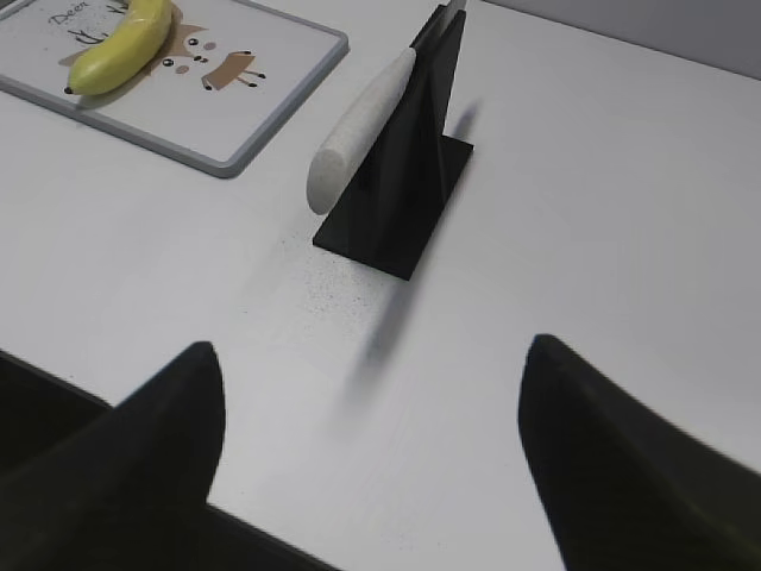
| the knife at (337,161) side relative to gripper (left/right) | left |
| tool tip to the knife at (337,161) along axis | 171 mm |
